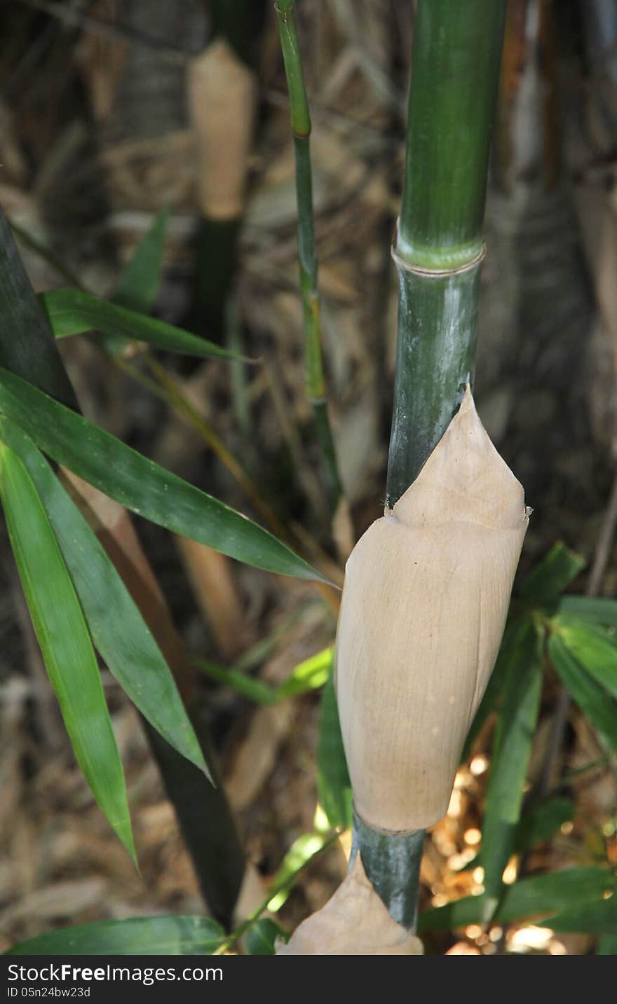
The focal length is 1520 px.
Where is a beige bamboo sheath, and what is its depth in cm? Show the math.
Location: (426, 626)
Endpoints: (378, 827), (468, 387)
Size in pixels = sqrt((468 - 378)^2 + (827 - 387)^2) = 449 px
Physical size ≈ 22.9 cm
Depth = focal length * physical size / size in pixels = 1520 * 22.9 / 449 = 77.5 cm
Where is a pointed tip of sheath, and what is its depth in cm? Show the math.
Location: (464, 480)
Endpoints: (446, 522), (470, 387)
Size in pixels = sqrt((470 - 446)^2 + (522 - 387)^2) = 137 px
Physical size ≈ 6.7 cm
Depth = focal length * physical size / size in pixels = 1520 * 6.7 / 137 = 74.3 cm
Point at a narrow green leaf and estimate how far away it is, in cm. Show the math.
Location: (510, 762)
Endpoints: (485, 918), (533, 623)
Size in pixels = sqrt((533 - 485)^2 + (918 - 623)^2) = 299 px
Physical size ≈ 20.8 cm
Depth = focal length * physical size / size in pixels = 1520 * 20.8 / 299 = 105.7 cm
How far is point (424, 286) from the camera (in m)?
0.76
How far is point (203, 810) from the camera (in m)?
1.07
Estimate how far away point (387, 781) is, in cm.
83.2
